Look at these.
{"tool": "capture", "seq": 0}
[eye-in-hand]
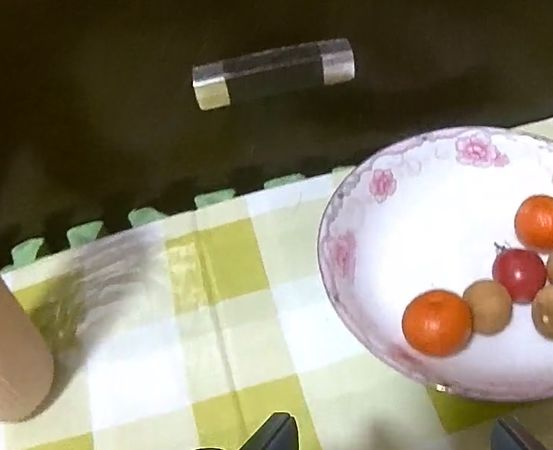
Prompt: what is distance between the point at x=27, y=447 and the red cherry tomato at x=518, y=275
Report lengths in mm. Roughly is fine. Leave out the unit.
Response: 270

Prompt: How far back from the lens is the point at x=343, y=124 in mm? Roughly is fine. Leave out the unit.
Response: 353

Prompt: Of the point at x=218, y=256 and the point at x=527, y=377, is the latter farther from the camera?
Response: No

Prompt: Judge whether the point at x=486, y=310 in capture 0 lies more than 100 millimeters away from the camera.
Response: Yes

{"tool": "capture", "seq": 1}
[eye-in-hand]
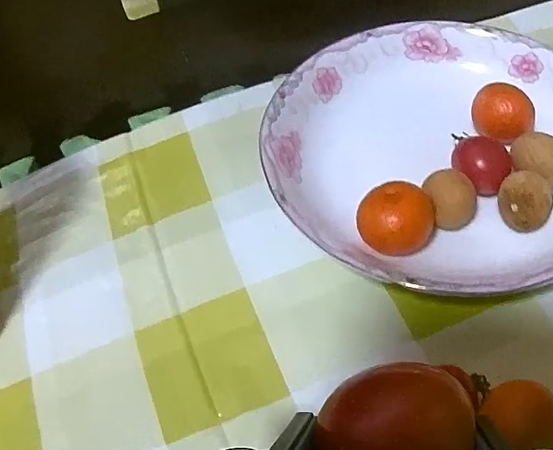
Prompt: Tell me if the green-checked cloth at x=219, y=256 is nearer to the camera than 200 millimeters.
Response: No

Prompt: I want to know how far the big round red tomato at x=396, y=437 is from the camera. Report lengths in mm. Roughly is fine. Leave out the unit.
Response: 118

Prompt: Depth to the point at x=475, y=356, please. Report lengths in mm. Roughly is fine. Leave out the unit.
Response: 215

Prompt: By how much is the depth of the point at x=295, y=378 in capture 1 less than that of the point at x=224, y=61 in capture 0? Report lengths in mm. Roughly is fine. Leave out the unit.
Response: 91

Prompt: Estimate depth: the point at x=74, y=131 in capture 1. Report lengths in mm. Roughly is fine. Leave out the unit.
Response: 334

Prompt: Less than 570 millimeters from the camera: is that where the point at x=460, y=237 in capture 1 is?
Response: Yes

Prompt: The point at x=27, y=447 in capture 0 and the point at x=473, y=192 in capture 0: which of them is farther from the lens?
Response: point at x=473, y=192 in capture 0

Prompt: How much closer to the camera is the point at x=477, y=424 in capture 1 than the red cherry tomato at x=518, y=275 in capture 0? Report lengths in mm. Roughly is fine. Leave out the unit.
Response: 132

